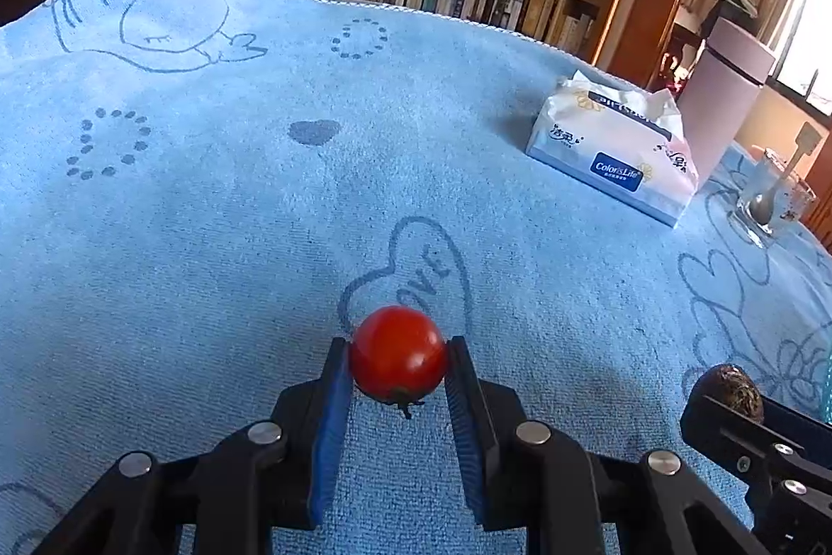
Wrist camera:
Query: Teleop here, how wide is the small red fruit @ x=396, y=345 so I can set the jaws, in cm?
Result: About 2.6cm.
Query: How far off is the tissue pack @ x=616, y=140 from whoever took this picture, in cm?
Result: 26.3cm, roughly.
